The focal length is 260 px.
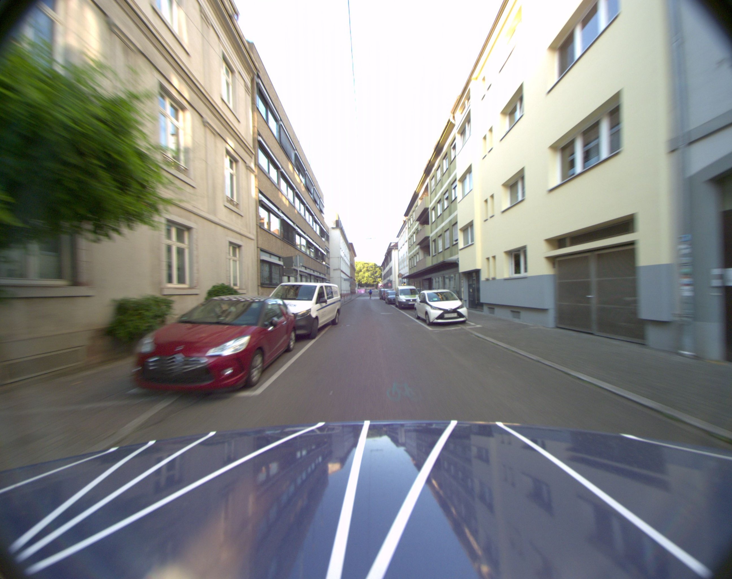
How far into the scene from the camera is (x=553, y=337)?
7739mm

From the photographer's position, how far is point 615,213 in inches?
236

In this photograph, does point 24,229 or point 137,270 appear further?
point 137,270

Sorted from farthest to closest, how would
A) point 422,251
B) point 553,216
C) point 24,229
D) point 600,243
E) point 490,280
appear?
point 422,251
point 490,280
point 553,216
point 600,243
point 24,229

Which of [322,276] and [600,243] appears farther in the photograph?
[322,276]

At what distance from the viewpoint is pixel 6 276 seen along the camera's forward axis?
3.86 meters

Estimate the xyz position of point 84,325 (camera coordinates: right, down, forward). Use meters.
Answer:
(-5.51, 0.64, 5.01)

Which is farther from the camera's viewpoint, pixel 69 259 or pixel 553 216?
pixel 553 216

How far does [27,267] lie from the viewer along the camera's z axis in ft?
14.1

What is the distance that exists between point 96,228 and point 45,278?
2.70 meters

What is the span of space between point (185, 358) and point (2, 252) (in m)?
2.89

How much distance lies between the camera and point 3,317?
382 cm

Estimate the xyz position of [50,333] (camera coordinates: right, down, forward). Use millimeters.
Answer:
(-5511, 709, 4475)

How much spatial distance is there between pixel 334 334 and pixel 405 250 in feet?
110

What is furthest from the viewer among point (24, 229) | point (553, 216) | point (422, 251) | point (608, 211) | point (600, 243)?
point (422, 251)

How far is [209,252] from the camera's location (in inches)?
357

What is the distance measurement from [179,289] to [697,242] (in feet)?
39.8

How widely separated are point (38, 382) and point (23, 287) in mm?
1604

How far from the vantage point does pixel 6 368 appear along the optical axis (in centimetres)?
388

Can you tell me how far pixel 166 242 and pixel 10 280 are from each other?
12.0ft

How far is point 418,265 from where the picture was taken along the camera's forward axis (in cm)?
2853

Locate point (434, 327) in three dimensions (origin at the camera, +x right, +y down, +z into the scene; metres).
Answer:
(2.86, 1.49, 10.99)

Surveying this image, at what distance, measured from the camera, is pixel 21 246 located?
3717 millimetres
